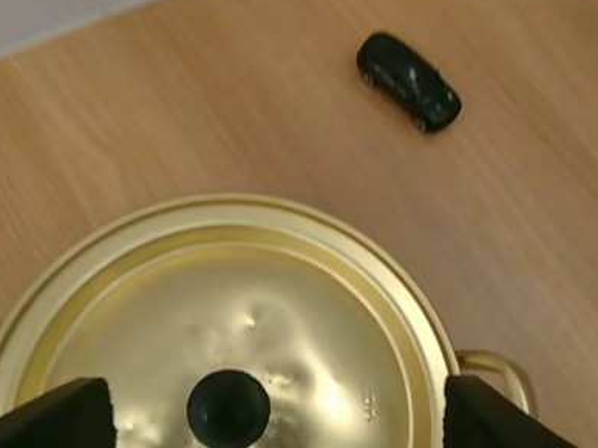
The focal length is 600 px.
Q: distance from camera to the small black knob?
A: 186 mm.
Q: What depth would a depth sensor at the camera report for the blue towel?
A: Not in the image.
